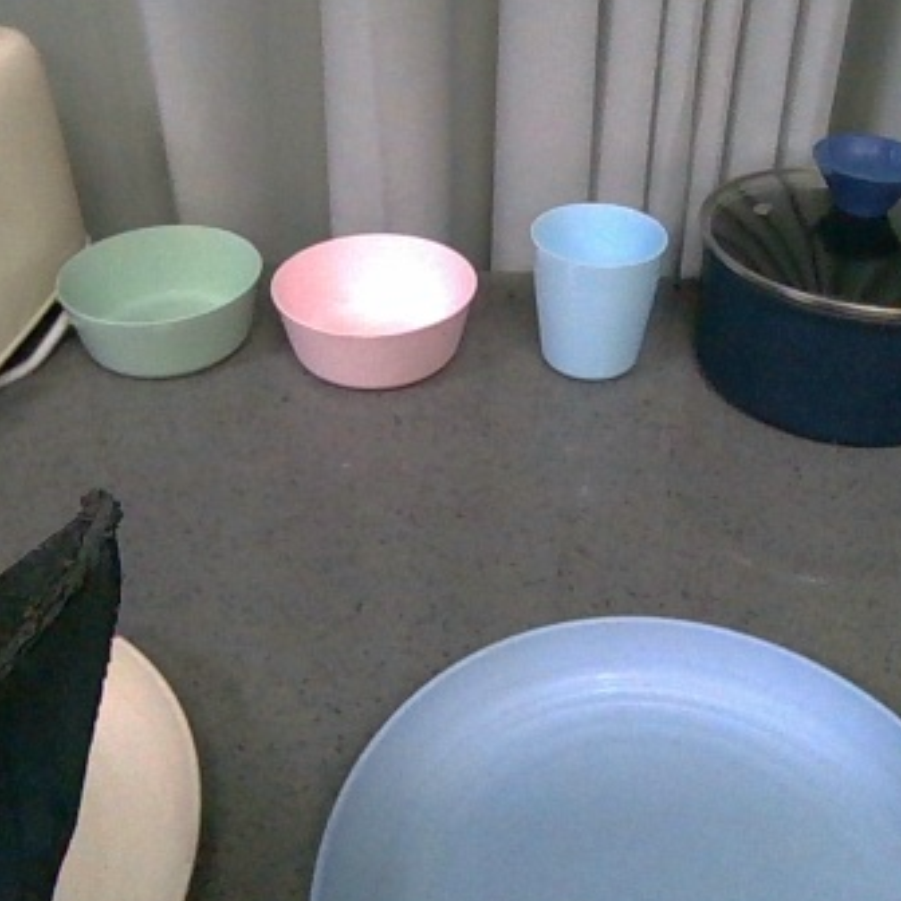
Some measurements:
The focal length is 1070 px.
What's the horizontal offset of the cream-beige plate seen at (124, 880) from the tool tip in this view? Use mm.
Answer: Left: 116 millimetres
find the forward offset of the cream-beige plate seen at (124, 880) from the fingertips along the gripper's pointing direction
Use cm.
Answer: 12.1 centimetres
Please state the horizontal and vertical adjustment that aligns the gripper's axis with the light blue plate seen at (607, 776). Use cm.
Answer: Right: 4.1 centimetres, down: 26.6 centimetres
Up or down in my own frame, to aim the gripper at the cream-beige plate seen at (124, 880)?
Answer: Down
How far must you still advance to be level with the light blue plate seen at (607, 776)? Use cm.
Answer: 16.9 centimetres
